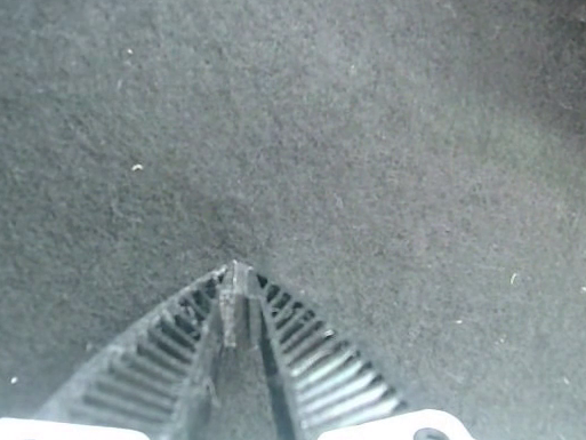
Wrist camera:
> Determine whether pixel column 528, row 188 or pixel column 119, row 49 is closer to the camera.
Pixel column 119, row 49
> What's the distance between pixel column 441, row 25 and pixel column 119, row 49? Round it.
9 centimetres
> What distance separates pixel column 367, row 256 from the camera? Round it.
13 centimetres
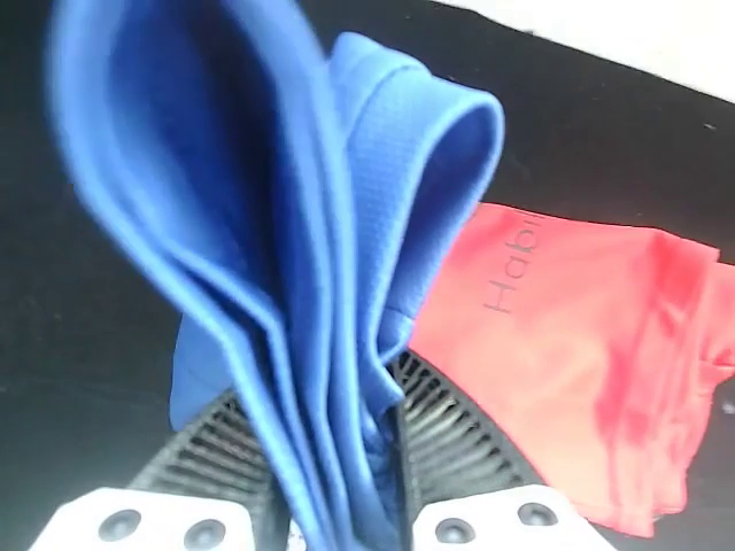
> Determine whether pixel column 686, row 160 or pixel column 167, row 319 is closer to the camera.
Pixel column 167, row 319
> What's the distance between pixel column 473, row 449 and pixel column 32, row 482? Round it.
27 centimetres
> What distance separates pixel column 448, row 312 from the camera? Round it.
26 centimetres
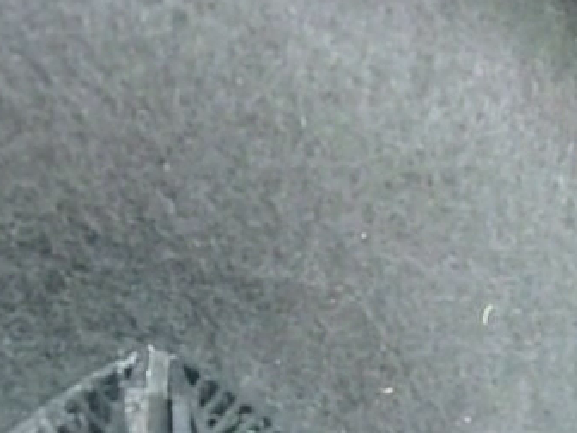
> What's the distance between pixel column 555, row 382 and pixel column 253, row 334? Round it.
5 centimetres
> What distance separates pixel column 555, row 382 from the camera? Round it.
13 centimetres
